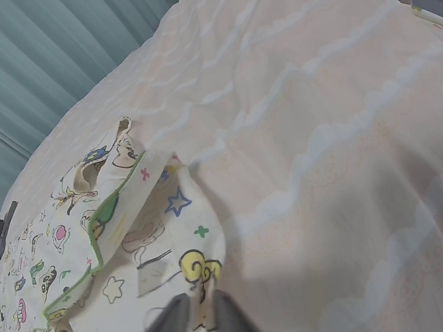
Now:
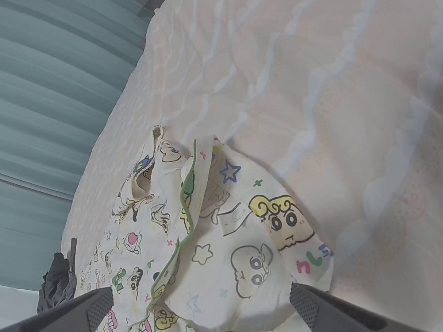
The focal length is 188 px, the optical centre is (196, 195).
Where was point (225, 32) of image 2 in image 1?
[238, 44]
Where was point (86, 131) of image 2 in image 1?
[68, 92]
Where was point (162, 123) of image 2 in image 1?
[134, 116]
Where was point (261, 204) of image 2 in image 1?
[196, 264]
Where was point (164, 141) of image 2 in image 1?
[126, 137]
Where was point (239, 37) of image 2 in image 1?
[250, 55]
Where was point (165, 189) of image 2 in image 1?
[102, 199]
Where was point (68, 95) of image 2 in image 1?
[64, 49]
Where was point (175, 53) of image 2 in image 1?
[180, 48]
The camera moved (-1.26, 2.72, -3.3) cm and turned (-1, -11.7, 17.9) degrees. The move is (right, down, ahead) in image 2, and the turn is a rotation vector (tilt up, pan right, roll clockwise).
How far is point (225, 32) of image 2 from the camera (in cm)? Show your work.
In image 1: (238, 44)
Lens distortion: too large to triangulate
Depth ≈ 22.0 cm
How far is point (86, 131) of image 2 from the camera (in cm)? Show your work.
In image 1: (68, 92)
Lens distortion: too large to triangulate
Depth ≈ 131.1 cm
